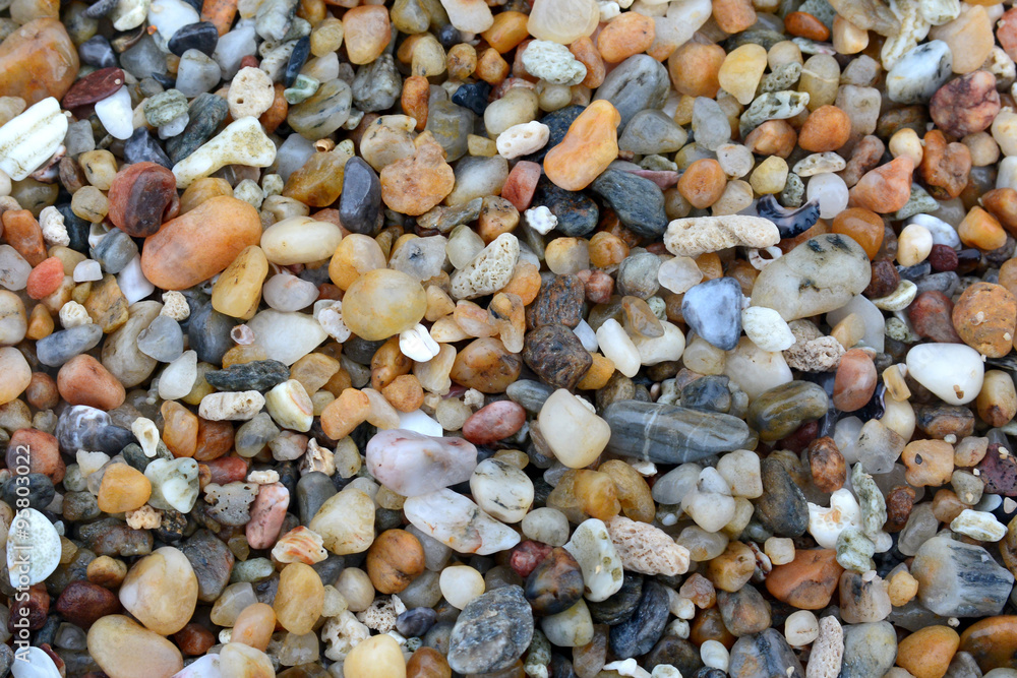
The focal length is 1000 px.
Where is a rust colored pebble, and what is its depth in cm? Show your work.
Position in the image: (141, 198)
Edges: (125, 232), (159, 165)
Size in pixels = sqrt((159 - 125)**2 + (232 - 165)**2) = 75 px
Real size ~ 1.1 cm
Distance = focal length * real size / size in pixels = 1000 * 1.1 / 75 = 14.7 cm
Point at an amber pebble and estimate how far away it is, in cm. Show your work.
Position in the image: (199, 243)
Edges: (144, 274), (256, 210)
Size in pixels = sqrt((256 - 144)**2 + (274 - 210)**2) = 129 px
Real size ~ 1.9 cm
Distance = focal length * real size / size in pixels = 1000 * 1.9 / 129 = 14.7 cm
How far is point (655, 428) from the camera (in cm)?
14.5
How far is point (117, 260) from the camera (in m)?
0.15
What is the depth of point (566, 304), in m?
0.15
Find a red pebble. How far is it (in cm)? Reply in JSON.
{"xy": [494, 422], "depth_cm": 14.6}
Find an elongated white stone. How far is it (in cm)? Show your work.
Position in the image: (228, 151)
Edges: (174, 174), (267, 135)
Size in pixels = sqrt((267 - 174)**2 + (174 - 135)**2) = 101 px
Real size ~ 1.6 cm
Distance = focal length * real size / size in pixels = 1000 * 1.6 / 101 = 15.8 cm
